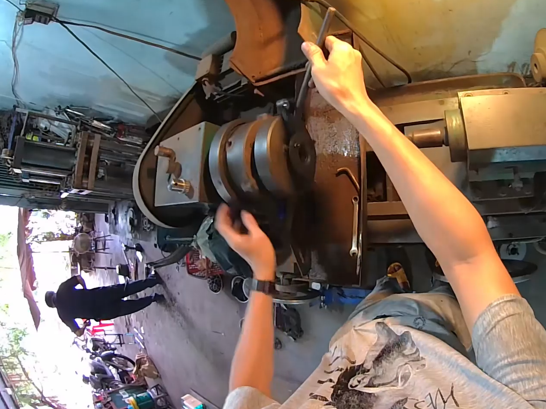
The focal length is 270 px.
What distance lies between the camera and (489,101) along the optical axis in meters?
0.232

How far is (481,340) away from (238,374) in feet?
1.188

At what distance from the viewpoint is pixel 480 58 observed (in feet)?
2.357

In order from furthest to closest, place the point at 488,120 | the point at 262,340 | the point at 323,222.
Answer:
1. the point at 323,222
2. the point at 262,340
3. the point at 488,120

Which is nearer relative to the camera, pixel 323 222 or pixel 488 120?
pixel 488 120

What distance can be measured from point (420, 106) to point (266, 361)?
1.981 feet

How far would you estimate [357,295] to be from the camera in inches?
50.41

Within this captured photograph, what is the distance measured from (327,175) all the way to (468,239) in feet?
1.386

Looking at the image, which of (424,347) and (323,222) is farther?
(323,222)

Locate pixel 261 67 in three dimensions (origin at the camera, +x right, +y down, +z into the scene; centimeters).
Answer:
(-3.6, -31.0, 54.7)

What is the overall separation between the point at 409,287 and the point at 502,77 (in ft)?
3.445

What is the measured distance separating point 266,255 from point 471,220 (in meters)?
0.335

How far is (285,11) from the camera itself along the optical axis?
1.622 ft

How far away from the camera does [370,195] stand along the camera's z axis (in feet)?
1.881

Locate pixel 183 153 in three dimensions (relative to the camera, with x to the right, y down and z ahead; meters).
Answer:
(-0.202, -0.111, 0.559)

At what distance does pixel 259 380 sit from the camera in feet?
1.204

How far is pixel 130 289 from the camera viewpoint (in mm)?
2363

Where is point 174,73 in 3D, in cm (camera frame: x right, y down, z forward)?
(-52.2, -64.3, 115.8)

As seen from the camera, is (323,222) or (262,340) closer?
(262,340)

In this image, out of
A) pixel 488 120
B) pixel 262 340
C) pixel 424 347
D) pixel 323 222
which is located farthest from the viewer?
pixel 323 222

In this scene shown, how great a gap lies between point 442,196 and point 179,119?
2.514ft

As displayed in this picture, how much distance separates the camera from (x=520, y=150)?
208 millimetres

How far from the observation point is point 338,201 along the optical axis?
1.974 feet
